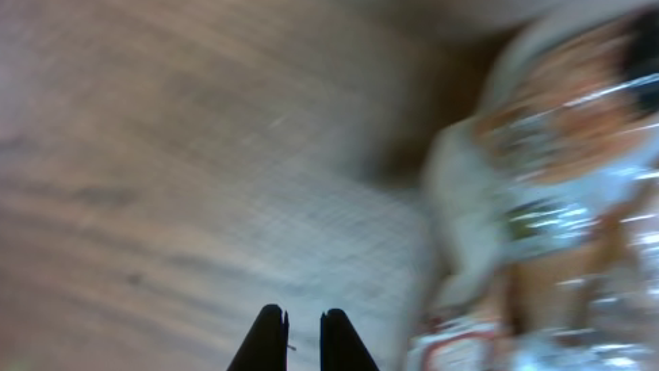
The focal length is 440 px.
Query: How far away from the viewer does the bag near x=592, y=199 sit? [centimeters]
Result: 10.8 cm
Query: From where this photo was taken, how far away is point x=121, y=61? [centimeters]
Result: 13.6 cm
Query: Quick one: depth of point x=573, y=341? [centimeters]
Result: 12.0 cm
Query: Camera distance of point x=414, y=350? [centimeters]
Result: 14.1 cm
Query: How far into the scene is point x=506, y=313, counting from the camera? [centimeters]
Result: 12.4 cm
